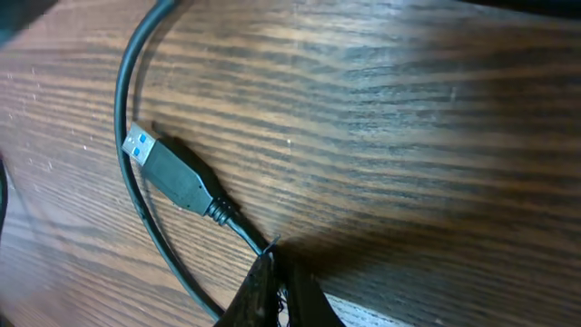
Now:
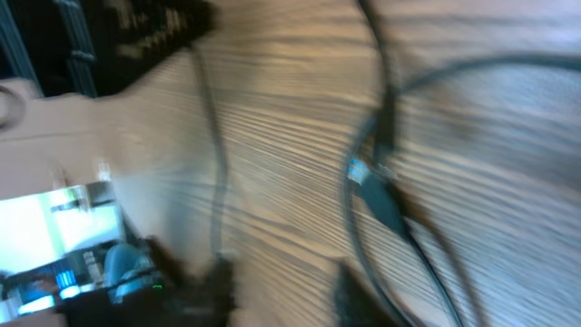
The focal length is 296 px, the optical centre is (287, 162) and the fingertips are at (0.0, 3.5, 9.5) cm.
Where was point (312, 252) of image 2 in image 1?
[120, 257]
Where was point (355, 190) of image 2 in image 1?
[140, 171]
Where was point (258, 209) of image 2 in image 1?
[55, 213]
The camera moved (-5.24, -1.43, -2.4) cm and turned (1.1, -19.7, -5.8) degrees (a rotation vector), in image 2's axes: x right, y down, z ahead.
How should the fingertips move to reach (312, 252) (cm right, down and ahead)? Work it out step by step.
Match in image 1: (120, 257)
Lens distortion: small
With the camera's turn undone = (120, 257) rotated by (-1.1, 19.7, 5.8) degrees = (228, 241)
Parallax in x = 228 - 312 = -84 px
Pixels from centre = 228 - 287 = -59 px
Depth = (focal length * move right - pixels from centre * move ahead) / parallax = (296 * (-5.24) - (-59) * (-2.4)) / (-84) = (-1551.04 - 141.6) / (-84) = -1692.64 / (-84) = 20.2 cm
Right of the camera = (x - centre x) * depth / focal length = (312 - 287) * 20.2 / 296 = 1.7 cm
Down from the camera = (y - centre y) * depth / focal length = (252 - 162) * 20.2 / 296 = 6.1 cm
From the fingertips = (right, down, depth) - fingertips = (1.7, 6.1, 20.2) - (0.0, 3.5, 9.5) = (1.7, 2.6, 10.7) cm
Between the fingers? no
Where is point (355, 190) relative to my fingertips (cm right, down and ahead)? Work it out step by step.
Match in image 1: (140, 171)
Lens distortion: small
With the camera's turn undone = (140, 171) rotated by (-1.1, 19.7, 5.8) degrees = (252, 167)
Parallax in x = 252 - 355 = -103 px
Pixels from centre = 252 - 287 = -35 px
Depth = (focal length * move right - pixels from centre * move ahead) / parallax = (296 * (-5.24) - (-35) * (-2.4)) / (-103) = (-1551.04 - 84) / (-103) = -1635.04 / (-103) = 15.9 cm
Right of the camera = (x - centre x) * depth / focal length = (355 - 287) * 15.9 / 296 = 3.7 cm
Down from the camera = (y - centre y) * depth / focal length = (190 - 162) * 15.9 / 296 = 1.5 cm
From the fingertips = (right, down, depth) - fingertips = (3.7, 1.5, 15.9) - (0.0, 3.5, 9.5) = (3.7, -2.0, 6.4) cm
Between the fingers? no
